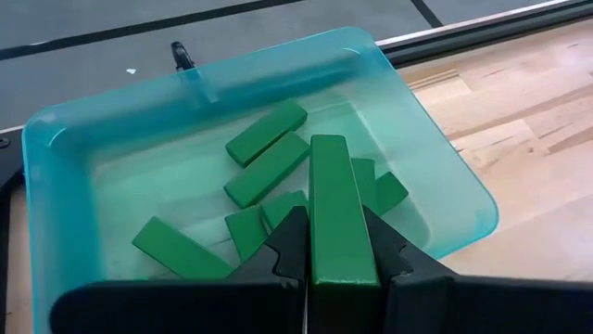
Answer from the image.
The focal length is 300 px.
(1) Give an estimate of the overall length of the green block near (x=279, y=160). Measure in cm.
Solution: 7.4 centimeters.
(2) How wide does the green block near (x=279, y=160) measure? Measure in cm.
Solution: 2.6 centimeters.
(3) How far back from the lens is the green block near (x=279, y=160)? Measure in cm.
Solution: 24.0 centimeters.
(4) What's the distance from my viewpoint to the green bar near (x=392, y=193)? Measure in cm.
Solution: 23.3 centimeters.
